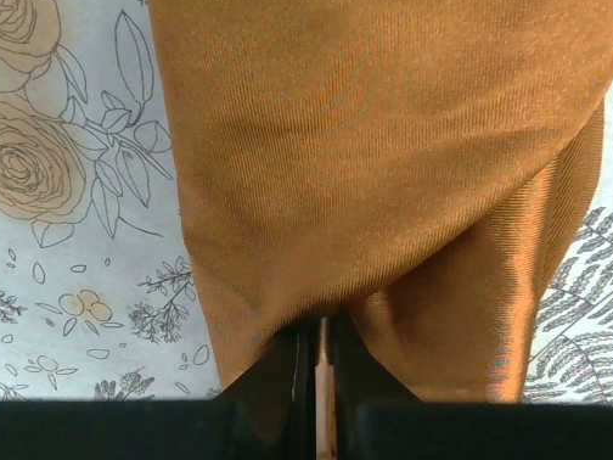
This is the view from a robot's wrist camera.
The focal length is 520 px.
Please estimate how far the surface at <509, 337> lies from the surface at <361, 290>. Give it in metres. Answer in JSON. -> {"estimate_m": 0.039}
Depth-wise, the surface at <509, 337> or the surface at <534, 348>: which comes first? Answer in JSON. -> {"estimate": "surface at <509, 337>"}
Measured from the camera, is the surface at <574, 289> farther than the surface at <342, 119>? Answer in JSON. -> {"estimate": true}
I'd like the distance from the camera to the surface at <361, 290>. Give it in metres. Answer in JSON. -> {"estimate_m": 0.120}
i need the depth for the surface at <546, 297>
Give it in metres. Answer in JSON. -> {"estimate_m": 0.139}
